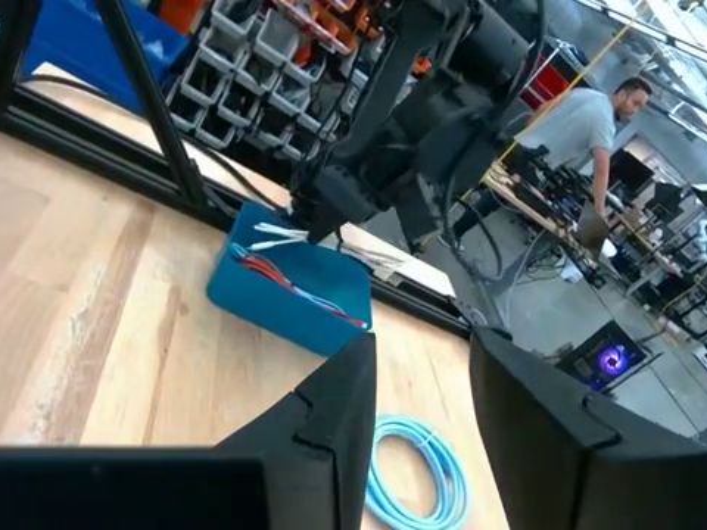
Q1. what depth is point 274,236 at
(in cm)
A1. 61.0 cm

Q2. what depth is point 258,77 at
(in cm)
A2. 209.2 cm

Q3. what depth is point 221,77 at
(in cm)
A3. 208.1 cm

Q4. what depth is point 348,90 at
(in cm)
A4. 216.8 cm

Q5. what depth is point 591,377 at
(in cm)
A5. 253.0 cm

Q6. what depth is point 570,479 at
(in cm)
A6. 6.0 cm

